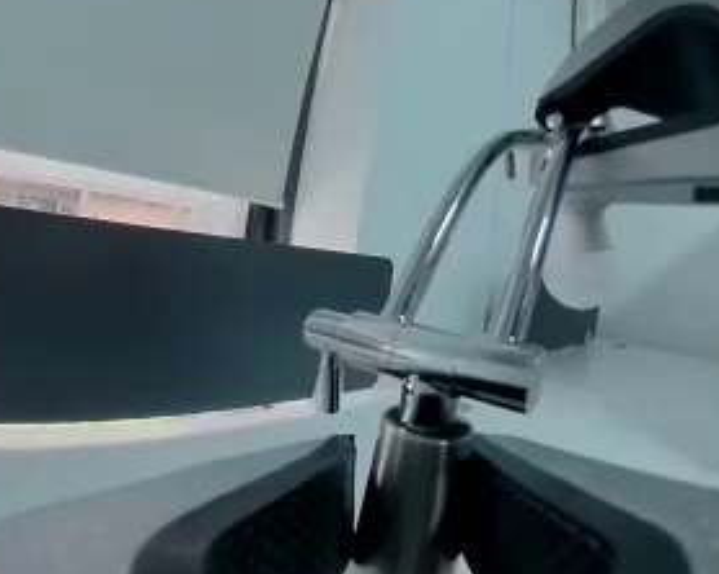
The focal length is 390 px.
What's the distance to the spot at pixel (288, 138) from the camera position in centimetres? Roughly is fine. Reply in plain English. -> About 84 cm from the camera.
What's the z-distance of the spot at pixel (709, 138) from the camera in centimetres? Roughly is fine. Reply in plain English. -> Roughly 9 cm from the viewpoint.
Please tell me the depth of the spot at pixel (159, 197) as seen from the camera. Give it in centimetres. Roughly is fine. Reply in plain English. -> 77 cm.
Can you estimate how far the spot at pixel (321, 102) is from the spot at pixel (159, 197) in centimetres? Roughly is fine. Reply in plain English. -> They're about 41 cm apart.
